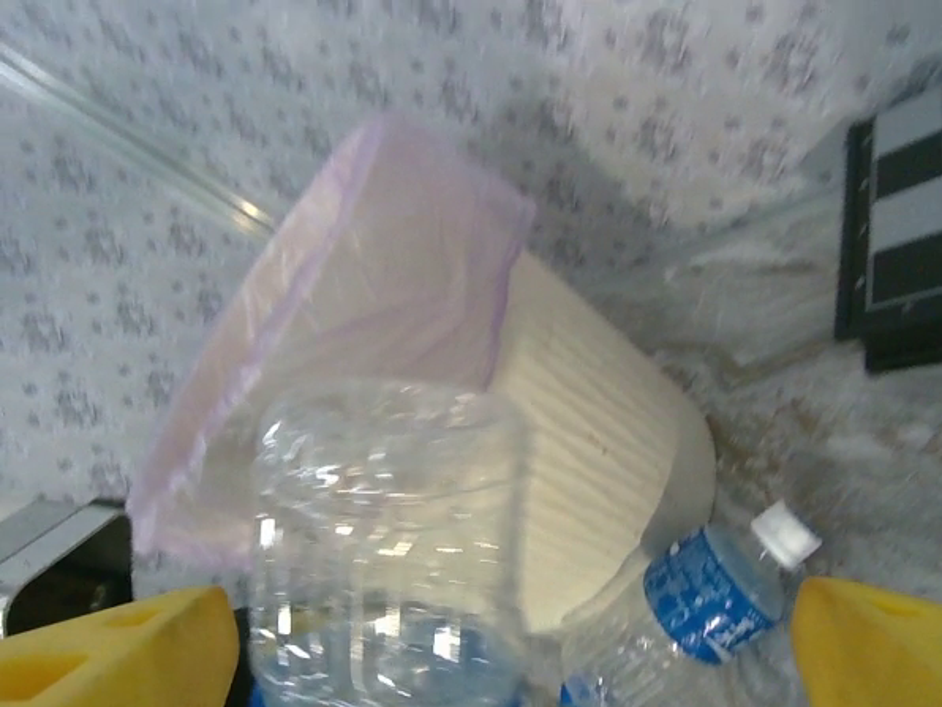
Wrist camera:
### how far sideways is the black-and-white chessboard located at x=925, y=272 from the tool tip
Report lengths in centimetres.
It comes to 22.6 centimetres to the right.

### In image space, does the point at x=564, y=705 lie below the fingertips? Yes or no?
Yes.

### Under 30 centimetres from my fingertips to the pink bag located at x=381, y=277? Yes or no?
yes

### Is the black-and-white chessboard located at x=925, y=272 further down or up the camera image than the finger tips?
The black-and-white chessboard located at x=925, y=272 is further up in the camera image.

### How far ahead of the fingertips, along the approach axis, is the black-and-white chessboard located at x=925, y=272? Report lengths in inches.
10.0 inches ahead.

